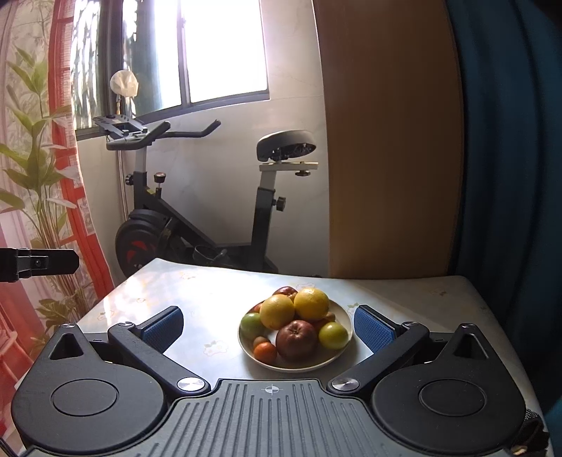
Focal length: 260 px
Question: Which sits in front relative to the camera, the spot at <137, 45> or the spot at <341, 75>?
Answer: the spot at <341, 75>

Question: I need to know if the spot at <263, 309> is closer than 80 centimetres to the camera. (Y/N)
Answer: Y

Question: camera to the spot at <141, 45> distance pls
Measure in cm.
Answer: about 114.2 centimetres

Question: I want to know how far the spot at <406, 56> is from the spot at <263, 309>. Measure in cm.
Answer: about 56.7 centimetres

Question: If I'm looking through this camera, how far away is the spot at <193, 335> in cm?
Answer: about 46.1 centimetres

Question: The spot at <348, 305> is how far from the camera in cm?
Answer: about 50.2 centimetres

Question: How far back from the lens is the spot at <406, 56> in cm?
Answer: about 37.7 centimetres

